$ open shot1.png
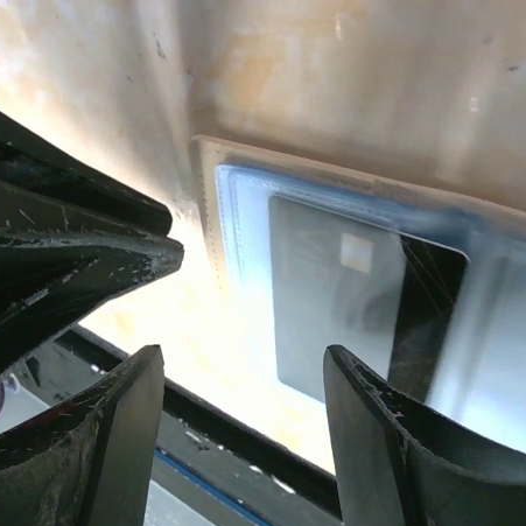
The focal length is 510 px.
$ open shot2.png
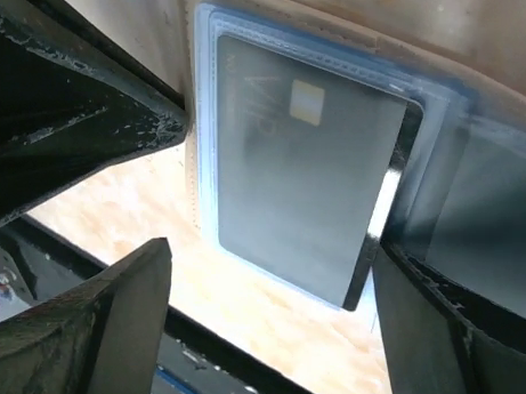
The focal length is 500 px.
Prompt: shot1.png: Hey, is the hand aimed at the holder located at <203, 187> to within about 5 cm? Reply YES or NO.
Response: YES

